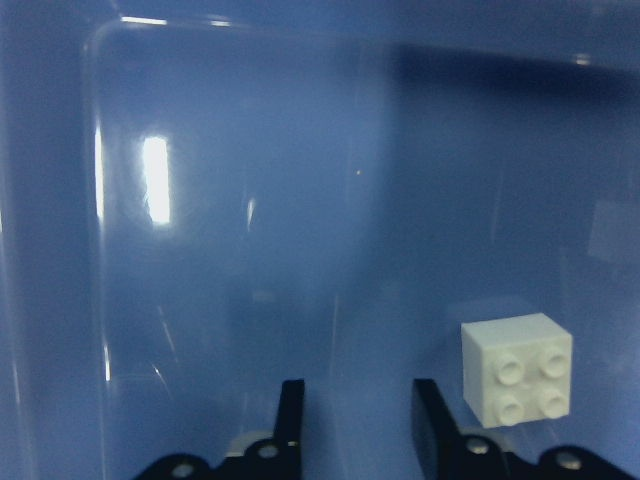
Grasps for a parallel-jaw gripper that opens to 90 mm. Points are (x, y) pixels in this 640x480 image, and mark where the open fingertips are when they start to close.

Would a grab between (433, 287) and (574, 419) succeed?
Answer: Yes

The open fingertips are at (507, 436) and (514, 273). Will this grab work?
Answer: Yes

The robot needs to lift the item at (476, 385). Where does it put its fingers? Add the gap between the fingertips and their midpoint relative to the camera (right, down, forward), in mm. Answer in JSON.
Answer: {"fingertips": [[435, 370], [577, 349]], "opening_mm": 55, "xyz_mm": [70, 44, 175]}

